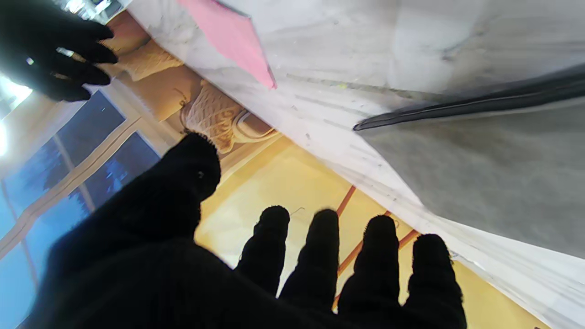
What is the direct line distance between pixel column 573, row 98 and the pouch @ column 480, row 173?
4.0 in
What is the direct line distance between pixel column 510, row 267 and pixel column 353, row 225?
10.2 in
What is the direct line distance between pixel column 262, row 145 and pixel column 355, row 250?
13.4 in
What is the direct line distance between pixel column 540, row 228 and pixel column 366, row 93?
7.4 in
